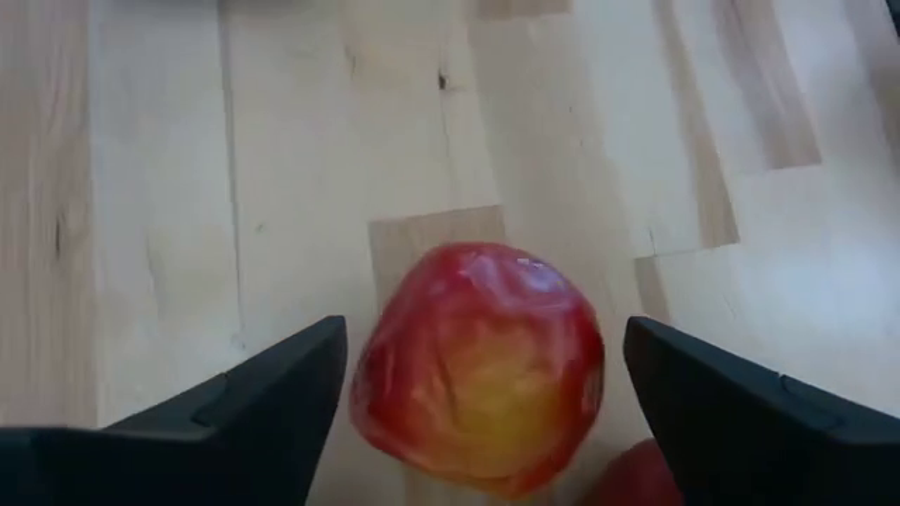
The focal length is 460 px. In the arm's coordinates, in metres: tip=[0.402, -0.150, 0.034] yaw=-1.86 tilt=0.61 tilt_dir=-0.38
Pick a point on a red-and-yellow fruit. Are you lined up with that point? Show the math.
Red-and-yellow fruit: pixel (477, 368)
Going straight down, the gripper lands at: (495, 337)
Gap right in the image ~ -0.005 m
Gap up in the image ~ -0.008 m
Image right, in the arm's axes = (cos(yaw), sin(yaw)) = (cos(-1.86), sin(-1.86)) = (-0.285, -0.958)
Image up, in the arm's axes = (-sin(yaw), cos(yaw)) = (0.958, -0.285)
Move = gap right * image right + gap up * image up = -0.005 * (-0.285, -0.958) + (-0.008) * (0.958, -0.285) = (-0.006, 0.007) m
New position = tip + move = (0.402, -0.150) + (-0.006, 0.007) = (0.396, -0.143) m
Distance to move = sqrt((-0.006)**2 + 0.007**2) = 0.009 m
Lined up (within 0.02 m)? 0.009 < 0.02, so yes
